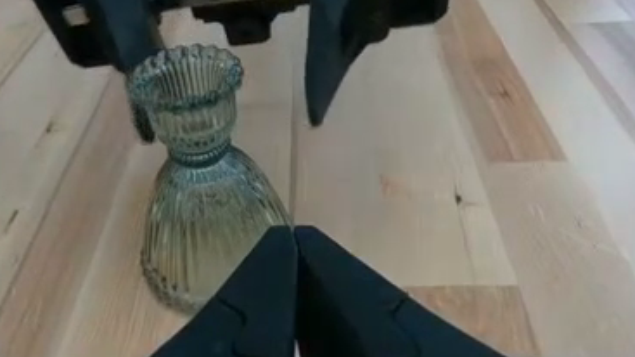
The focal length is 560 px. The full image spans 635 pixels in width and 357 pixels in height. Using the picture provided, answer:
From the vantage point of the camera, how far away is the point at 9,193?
28.6 cm

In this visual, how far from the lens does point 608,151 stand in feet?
0.980

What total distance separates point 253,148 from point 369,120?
0.226 feet

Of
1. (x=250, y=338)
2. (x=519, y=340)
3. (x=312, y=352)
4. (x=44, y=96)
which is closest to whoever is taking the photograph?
(x=250, y=338)

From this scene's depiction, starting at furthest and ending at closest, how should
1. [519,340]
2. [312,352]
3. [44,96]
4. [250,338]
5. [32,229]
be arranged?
[44,96] → [32,229] → [519,340] → [312,352] → [250,338]

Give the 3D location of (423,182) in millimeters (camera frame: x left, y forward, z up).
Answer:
(-51, 286, -2)

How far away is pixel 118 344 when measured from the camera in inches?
8.56

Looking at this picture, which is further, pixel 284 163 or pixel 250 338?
pixel 284 163

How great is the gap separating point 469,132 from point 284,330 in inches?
10.48

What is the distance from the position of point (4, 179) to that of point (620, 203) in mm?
312

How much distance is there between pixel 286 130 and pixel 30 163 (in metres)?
0.149

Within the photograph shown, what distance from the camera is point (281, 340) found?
6.4 centimetres

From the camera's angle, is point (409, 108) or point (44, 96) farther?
point (44, 96)

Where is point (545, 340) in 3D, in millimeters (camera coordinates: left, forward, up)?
(-83, 219, -59)

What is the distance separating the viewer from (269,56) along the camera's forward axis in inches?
15.21

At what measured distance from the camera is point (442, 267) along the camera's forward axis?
0.804ft

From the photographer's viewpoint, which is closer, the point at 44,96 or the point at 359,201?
the point at 359,201

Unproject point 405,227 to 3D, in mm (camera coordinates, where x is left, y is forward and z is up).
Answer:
(-39, 263, -22)

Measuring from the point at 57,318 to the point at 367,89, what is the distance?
0.219 meters

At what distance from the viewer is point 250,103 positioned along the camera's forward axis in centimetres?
34.4

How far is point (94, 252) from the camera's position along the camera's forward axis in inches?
10.00

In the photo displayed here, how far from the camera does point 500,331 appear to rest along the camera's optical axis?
0.222 m
